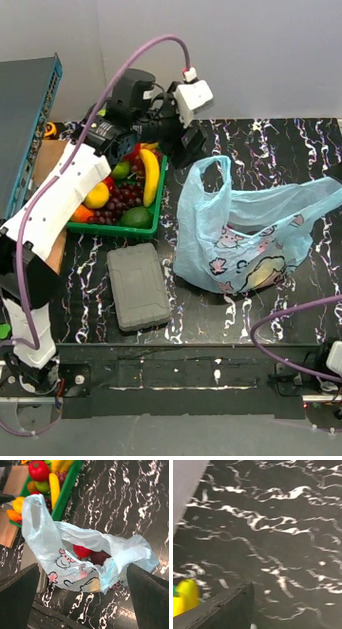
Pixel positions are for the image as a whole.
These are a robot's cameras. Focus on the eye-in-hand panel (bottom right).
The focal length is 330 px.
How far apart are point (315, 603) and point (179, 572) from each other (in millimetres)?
230

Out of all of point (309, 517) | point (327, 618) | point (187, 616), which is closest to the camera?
point (187, 616)

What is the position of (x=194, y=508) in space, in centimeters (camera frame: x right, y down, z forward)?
(-9.9, -5.9, 58.5)

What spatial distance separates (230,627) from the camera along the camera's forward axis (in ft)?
0.405

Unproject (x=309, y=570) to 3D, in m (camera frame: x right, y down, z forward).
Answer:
(0.075, 0.038, 0.470)

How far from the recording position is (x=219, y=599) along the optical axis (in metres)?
0.127

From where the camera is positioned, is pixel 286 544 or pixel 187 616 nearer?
pixel 187 616

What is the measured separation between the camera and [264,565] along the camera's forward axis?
0.503 meters

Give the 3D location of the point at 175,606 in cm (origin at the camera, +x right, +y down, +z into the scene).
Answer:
(-8.8, 6.9, 39.4)

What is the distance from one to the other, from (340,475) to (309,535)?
0.344 ft

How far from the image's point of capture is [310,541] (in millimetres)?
482

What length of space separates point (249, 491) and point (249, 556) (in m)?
0.109

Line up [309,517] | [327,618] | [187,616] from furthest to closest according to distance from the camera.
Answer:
[309,517] → [327,618] → [187,616]

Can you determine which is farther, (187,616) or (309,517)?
(309,517)

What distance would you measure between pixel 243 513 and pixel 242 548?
0.190 feet

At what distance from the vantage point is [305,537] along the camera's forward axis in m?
0.487

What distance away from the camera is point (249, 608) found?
15.1 cm

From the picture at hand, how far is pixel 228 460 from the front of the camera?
1.918ft

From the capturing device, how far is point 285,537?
1.642 ft

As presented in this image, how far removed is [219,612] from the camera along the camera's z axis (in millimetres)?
114

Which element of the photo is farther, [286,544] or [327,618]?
[286,544]

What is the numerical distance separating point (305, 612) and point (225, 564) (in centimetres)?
15.0

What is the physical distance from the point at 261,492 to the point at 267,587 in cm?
15.4
